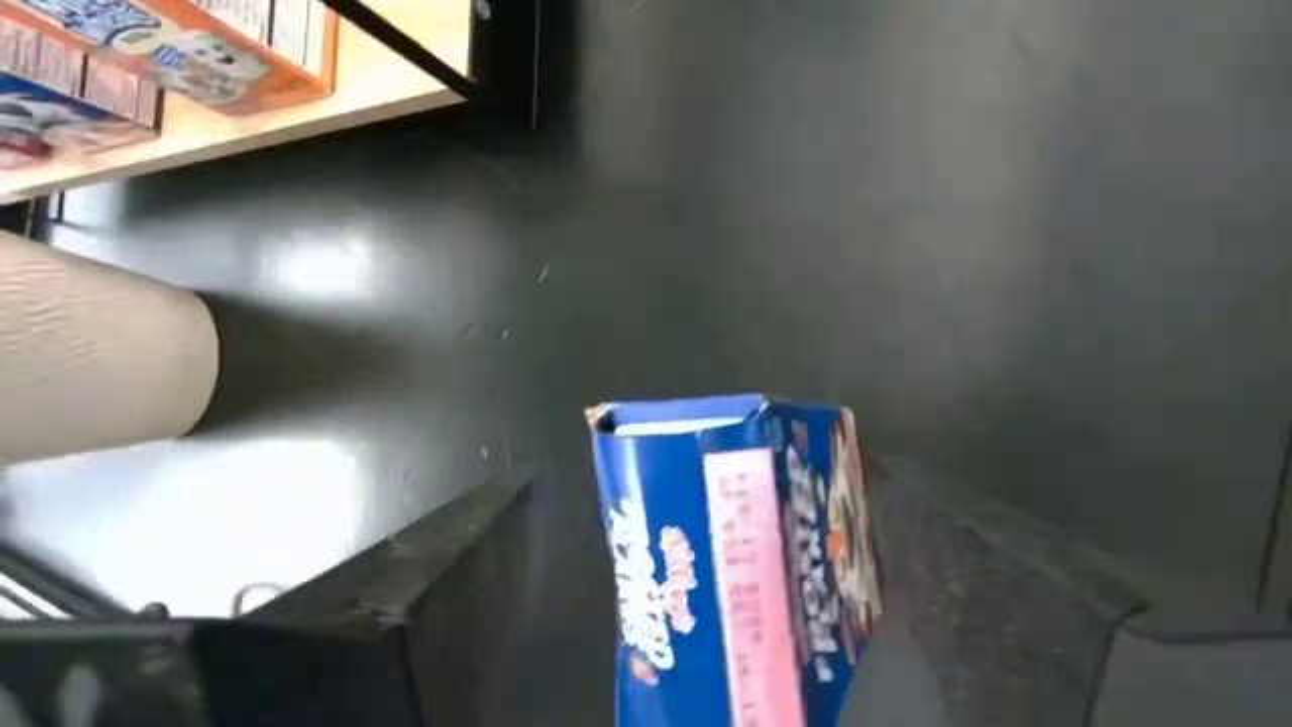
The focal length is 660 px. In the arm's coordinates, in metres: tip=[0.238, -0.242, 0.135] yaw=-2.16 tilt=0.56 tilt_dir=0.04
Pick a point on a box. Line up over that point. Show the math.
Box: at (253, 69)
Where the gripper would land: (712, 483)
Gap right in the picture ~ -0.212 m
Gap up in the picture ~ 0.158 m
Picture right, in the arm's axes = (cos(yaw), sin(yaw)) = (cos(-2.16), sin(-2.16)) = (-0.556, -0.831)
Picture up, in the arm's axes = (-sin(yaw), cos(yaw)) = (0.831, -0.556)
Move = gap right * picture right + gap up * picture up = -0.212 * (-0.556, -0.831) + 0.158 * (0.831, -0.556) = (0.249, 0.088) m
Goal = tip + move = (0.238, -0.242) + (0.249, 0.088) = (0.487, -0.154) m
Distance to move = sqrt(0.249**2 + 0.088**2) = 0.264 m
Lined up already (within 0.02 m)? 0.264 >= 0.02, so no
